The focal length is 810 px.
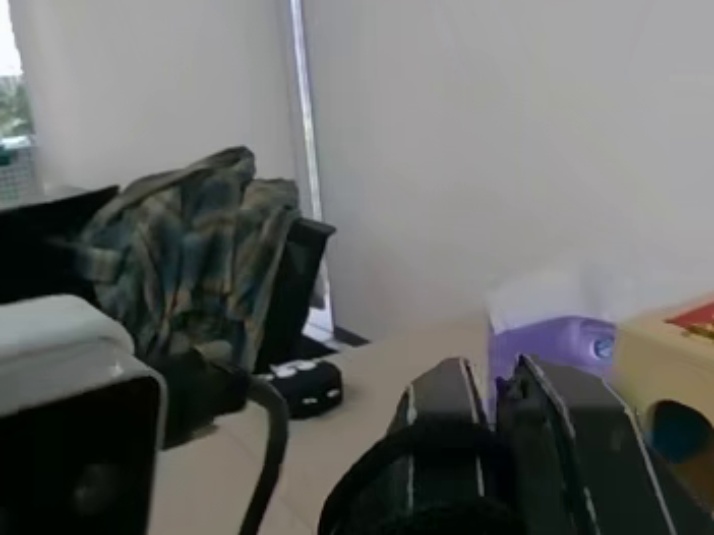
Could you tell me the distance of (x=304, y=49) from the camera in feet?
4.47

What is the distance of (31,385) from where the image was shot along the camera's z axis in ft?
0.39

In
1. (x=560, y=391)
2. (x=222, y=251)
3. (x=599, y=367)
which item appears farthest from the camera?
(x=222, y=251)

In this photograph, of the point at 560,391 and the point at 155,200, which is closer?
the point at 560,391

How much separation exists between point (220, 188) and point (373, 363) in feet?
1.48

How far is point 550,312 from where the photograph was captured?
0.59 metres

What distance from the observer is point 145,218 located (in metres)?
1.08

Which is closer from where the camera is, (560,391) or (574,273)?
(560,391)

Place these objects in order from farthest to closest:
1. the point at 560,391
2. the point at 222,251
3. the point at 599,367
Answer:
the point at 222,251, the point at 599,367, the point at 560,391

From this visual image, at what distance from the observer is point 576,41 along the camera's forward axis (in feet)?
2.81

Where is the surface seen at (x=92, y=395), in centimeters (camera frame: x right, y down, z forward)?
(-4.0, 2.0, 12.3)

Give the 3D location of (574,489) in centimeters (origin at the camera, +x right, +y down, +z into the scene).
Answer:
(1.8, 1.9, 6.6)

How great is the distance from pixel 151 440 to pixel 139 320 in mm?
970

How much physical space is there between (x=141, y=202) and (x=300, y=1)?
0.48 m

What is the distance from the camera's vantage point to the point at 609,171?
0.84 metres

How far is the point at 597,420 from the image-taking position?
0.07m

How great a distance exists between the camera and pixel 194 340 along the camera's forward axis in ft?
3.42

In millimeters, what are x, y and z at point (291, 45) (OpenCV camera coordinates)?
(-104, -363, 1341)

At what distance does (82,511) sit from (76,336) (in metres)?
0.03

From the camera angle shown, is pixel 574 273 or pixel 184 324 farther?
pixel 184 324

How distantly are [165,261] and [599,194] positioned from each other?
554 mm

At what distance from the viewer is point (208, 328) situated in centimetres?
103.7

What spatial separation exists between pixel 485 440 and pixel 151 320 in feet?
3.37
